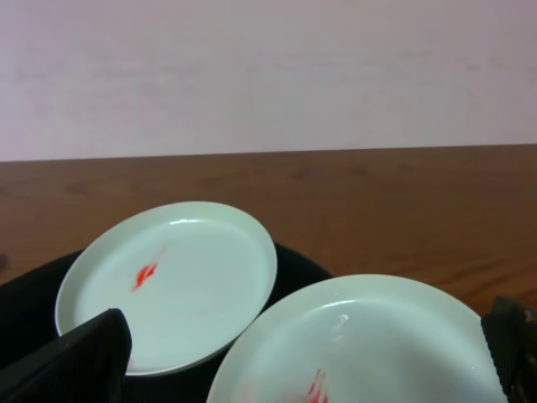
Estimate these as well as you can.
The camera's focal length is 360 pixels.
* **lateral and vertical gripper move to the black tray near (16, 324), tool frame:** Left 23.9 centimeters / down 15.1 centimeters.
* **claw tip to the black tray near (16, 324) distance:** 32.5 centimeters.
